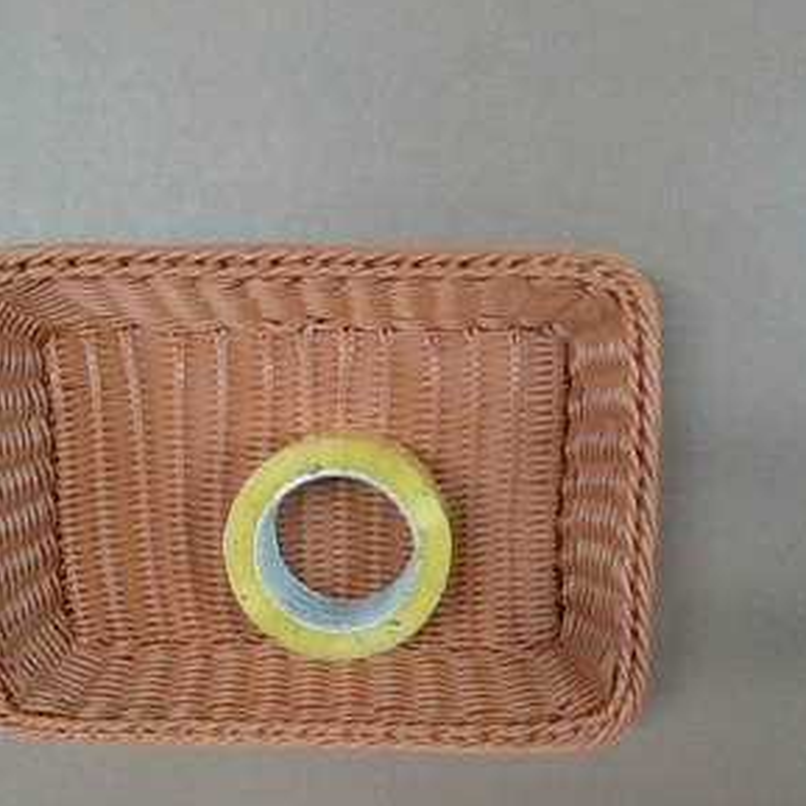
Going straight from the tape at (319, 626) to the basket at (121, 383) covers 16.6 centimeters.
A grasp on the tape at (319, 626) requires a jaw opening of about 11.3 centimeters.
